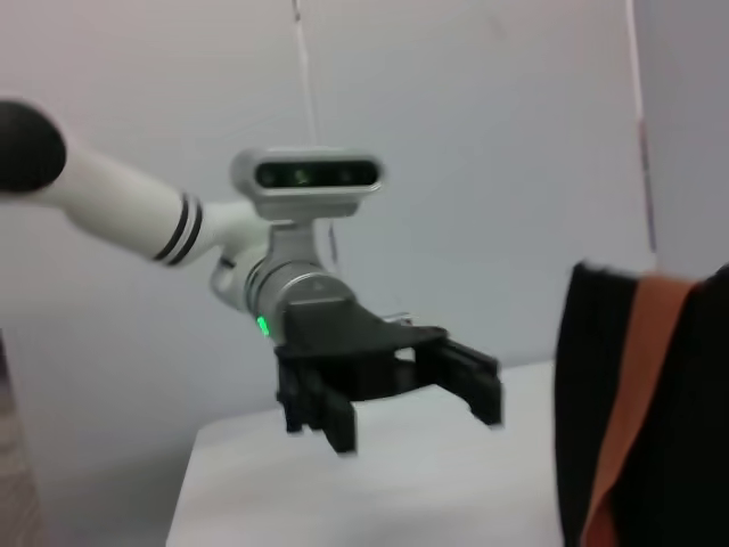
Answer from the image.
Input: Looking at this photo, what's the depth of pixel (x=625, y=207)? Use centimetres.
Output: 86.4
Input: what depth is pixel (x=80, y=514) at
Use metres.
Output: 0.825
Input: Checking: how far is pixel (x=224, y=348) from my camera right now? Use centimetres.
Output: 82.2
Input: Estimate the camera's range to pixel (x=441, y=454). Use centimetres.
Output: 62.7
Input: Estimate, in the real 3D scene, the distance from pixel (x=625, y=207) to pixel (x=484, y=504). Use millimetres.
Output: 484
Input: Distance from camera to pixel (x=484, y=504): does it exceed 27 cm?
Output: Yes
